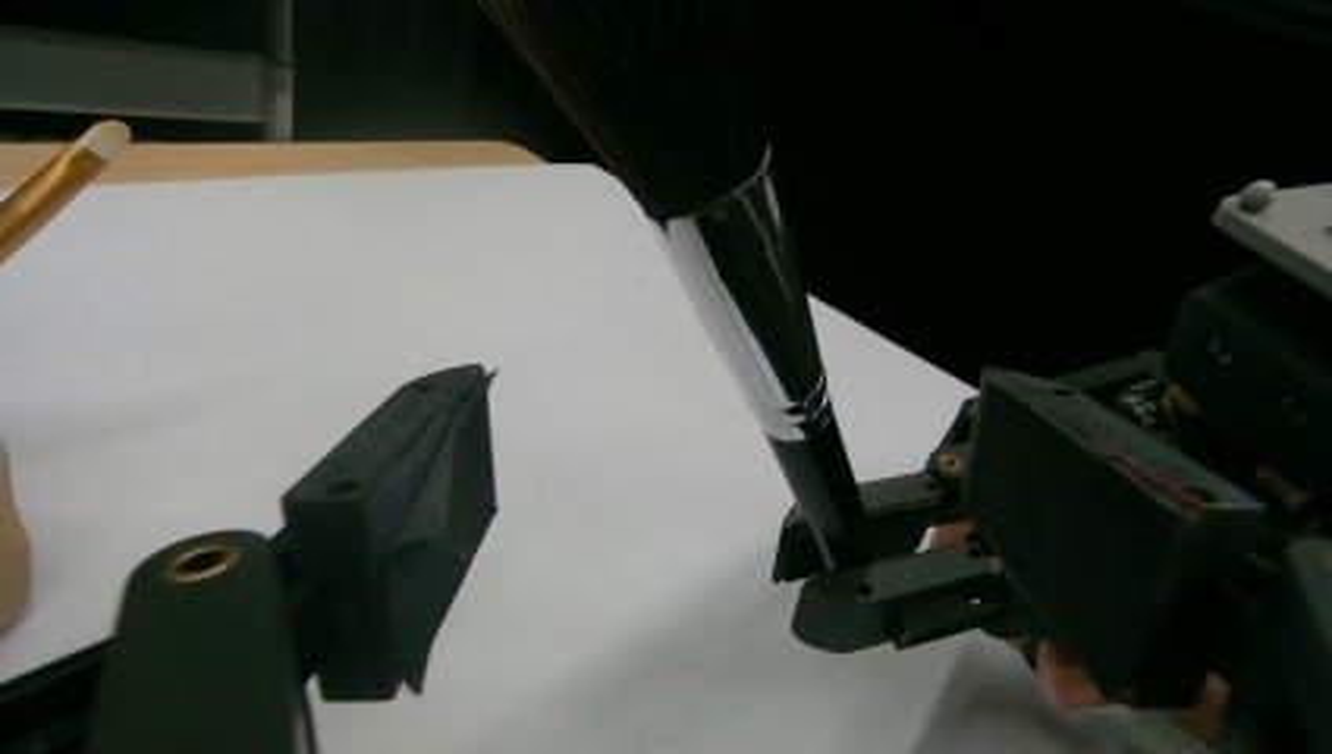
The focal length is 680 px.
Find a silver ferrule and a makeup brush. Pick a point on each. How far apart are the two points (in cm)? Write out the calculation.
Silver ferrule: pixel (727, 243), depth ≈ 7.7 cm
Makeup brush: pixel (692, 177), depth ≈ 7.0 cm
Difference in the image plane ≈ 0.7 cm
Depth difference = 7.7 − 7.0 = 0.7 cm
Total distance = √(difference in the image plane² + depth difference²) = √(0.7² + 0.7²) = 1.0 cm
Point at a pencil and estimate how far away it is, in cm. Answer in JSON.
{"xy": [76, 164], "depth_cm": 14.2}
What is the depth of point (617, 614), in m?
0.227
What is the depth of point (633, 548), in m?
0.253
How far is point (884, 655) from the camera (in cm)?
25.2
